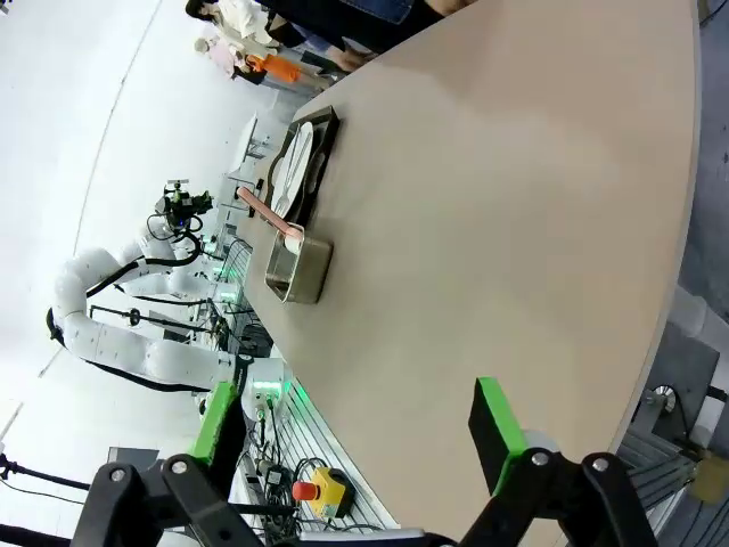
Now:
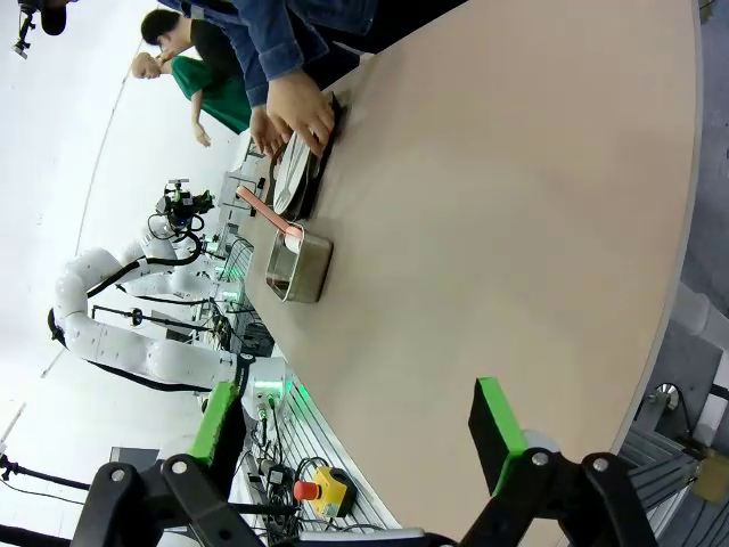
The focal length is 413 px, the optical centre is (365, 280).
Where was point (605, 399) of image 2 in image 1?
[603, 399]
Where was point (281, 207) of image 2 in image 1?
[283, 209]
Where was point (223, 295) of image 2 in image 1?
[221, 296]
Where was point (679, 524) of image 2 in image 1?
[677, 525]
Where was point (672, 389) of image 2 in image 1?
[669, 391]
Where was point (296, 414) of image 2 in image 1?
[295, 415]
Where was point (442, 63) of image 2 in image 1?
[443, 66]
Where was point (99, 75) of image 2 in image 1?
[98, 75]
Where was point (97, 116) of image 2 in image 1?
[96, 116]
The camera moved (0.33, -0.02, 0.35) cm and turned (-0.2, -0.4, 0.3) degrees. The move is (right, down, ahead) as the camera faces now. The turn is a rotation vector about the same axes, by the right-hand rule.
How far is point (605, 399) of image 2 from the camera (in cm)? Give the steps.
In image 1: (603, 399)
Lens distortion: too large to triangulate
Estimated depth ≈ 21.5 cm
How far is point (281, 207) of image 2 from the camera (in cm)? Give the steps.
In image 1: (283, 209)
Lens distortion: small
With the camera's turn undone = (283, 209) rotated by (0.2, 0.4, -0.3) degrees = (286, 208)
Parallax in x = 286 − 281 = 5 px, too small to triangulate
Estimated depth ≈ 93.5 cm
